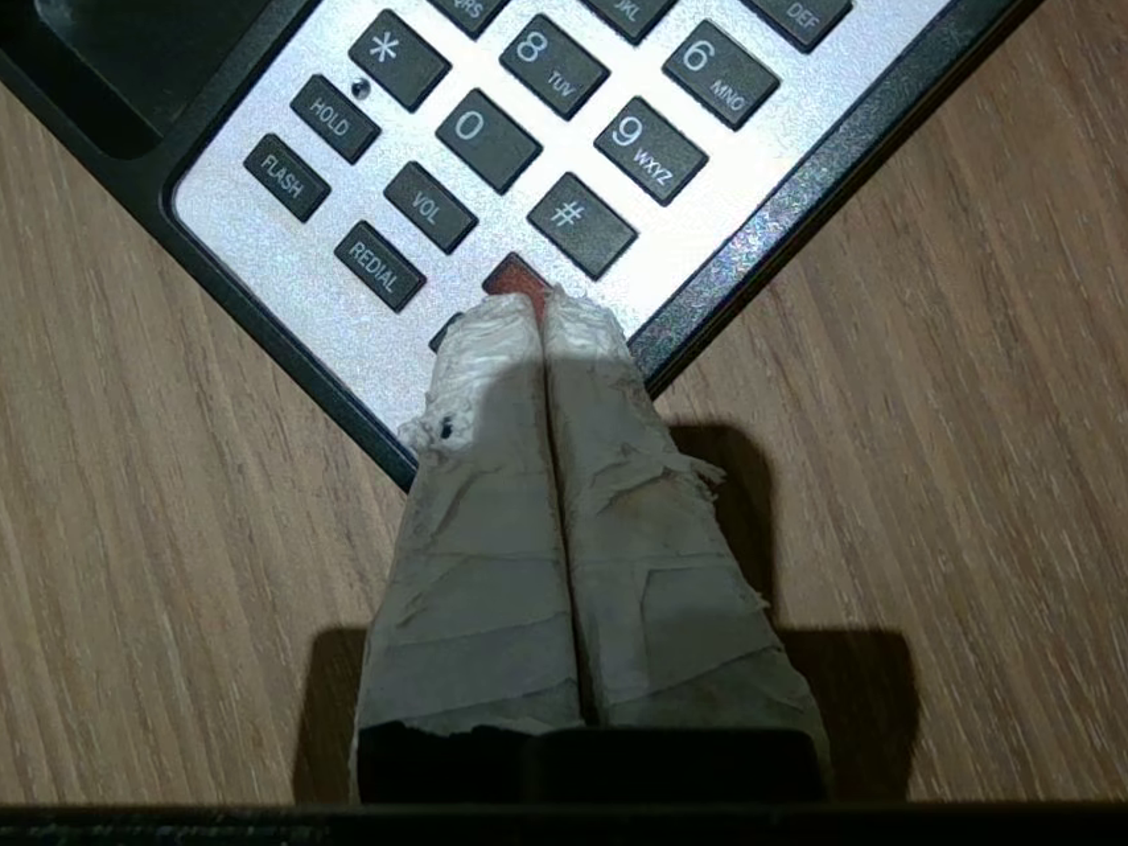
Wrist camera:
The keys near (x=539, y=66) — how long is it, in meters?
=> About 0.015 m.
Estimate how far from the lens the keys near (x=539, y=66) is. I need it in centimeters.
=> About 13.2 cm.
